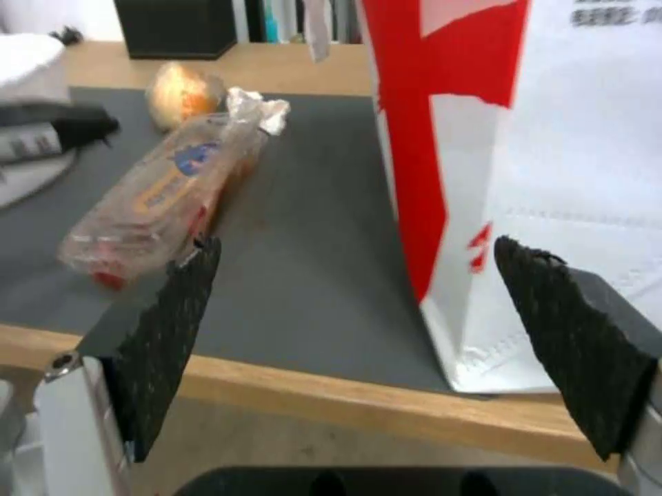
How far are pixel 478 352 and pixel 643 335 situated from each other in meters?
0.124

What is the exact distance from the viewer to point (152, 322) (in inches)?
3.38

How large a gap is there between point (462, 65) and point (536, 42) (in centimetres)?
2.9

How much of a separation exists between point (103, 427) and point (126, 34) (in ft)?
2.645

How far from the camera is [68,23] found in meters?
0.844

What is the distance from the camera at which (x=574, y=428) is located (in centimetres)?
19.6

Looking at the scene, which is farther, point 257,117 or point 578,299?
point 257,117

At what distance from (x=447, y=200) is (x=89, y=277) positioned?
28.7 centimetres

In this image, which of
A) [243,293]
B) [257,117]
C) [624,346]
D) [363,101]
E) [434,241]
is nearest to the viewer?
[624,346]

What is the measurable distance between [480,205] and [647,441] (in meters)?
0.102

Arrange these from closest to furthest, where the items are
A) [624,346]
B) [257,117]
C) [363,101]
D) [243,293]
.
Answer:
1. [624,346]
2. [243,293]
3. [257,117]
4. [363,101]

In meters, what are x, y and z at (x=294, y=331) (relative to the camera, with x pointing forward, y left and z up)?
(0.248, 0.029, -0.047)

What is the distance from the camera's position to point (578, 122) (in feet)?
0.465

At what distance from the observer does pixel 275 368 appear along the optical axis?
0.228 meters

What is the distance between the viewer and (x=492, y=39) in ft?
0.459

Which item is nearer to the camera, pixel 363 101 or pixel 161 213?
pixel 161 213

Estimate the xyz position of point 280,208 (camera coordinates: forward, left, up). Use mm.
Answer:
(342, 53, 30)

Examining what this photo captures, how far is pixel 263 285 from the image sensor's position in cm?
27.6

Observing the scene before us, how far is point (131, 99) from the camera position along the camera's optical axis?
53.5cm

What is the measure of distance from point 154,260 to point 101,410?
0.733 ft

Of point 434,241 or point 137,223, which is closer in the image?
point 434,241

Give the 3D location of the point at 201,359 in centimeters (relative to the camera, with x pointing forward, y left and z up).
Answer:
(23.2, 9.1, -5.9)

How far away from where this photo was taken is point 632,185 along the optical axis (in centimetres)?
14.7
